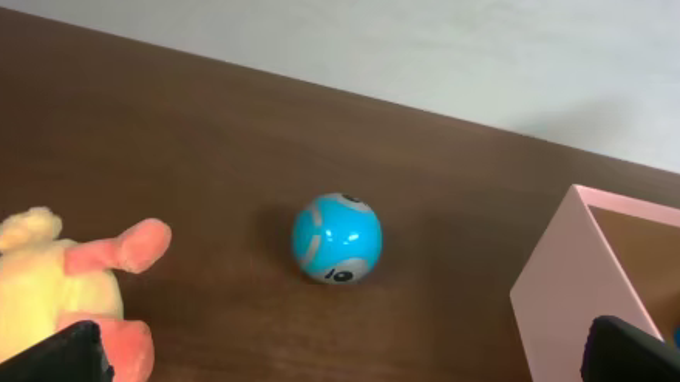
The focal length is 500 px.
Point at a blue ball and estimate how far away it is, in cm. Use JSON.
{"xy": [337, 242], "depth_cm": 31.0}
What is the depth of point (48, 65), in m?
0.498
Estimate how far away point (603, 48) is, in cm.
58.0
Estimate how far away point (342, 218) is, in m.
0.314
